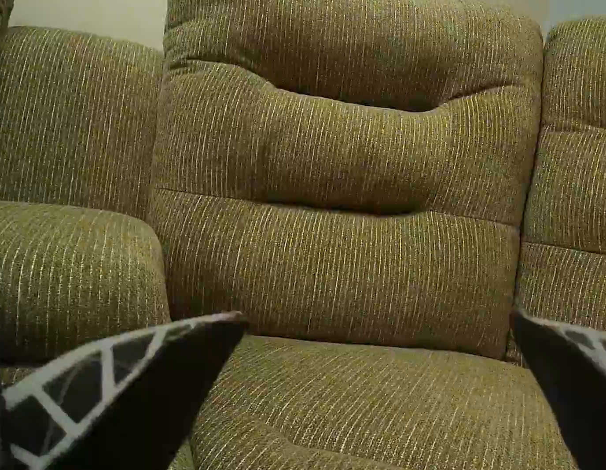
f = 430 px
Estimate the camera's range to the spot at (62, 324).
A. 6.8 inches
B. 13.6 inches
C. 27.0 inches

B.

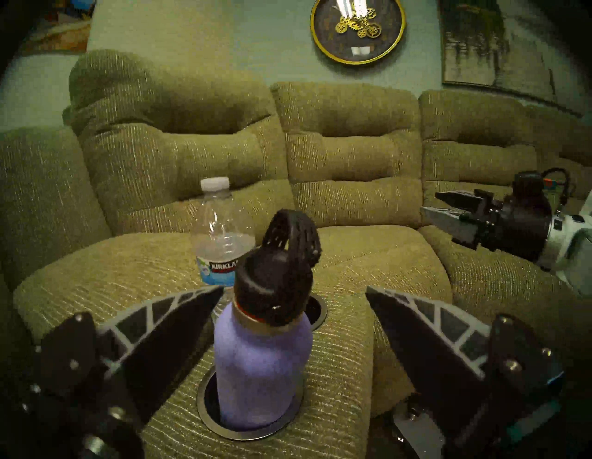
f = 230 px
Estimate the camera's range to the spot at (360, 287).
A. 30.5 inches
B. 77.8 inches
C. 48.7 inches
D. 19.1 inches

D.

